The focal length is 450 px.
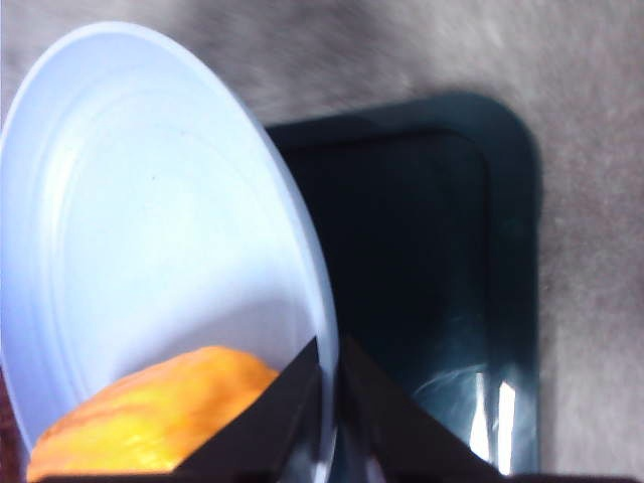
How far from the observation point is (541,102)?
12.5 cm

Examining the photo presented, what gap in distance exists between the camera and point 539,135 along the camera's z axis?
0.413 feet

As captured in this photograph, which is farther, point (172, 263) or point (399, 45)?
point (172, 263)

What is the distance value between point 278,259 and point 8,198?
0.488 ft

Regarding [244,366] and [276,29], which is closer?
[244,366]

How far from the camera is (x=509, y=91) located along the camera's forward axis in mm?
129

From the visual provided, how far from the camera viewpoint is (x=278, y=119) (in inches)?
6.86

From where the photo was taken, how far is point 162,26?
0.21 meters

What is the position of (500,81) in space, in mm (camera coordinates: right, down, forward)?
(49, -46, 131)

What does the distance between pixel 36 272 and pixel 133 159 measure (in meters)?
0.09

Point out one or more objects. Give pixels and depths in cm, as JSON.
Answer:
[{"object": "corn", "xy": [152, 417], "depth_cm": 12.4}]

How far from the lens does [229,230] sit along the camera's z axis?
152mm

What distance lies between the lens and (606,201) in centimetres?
11.8

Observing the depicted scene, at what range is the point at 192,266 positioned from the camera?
0.17 metres

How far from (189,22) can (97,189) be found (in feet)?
0.27

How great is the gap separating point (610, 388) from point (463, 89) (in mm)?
92

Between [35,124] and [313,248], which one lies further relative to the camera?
[35,124]

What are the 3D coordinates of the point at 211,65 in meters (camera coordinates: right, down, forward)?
(-0.050, -0.074, 0.193)
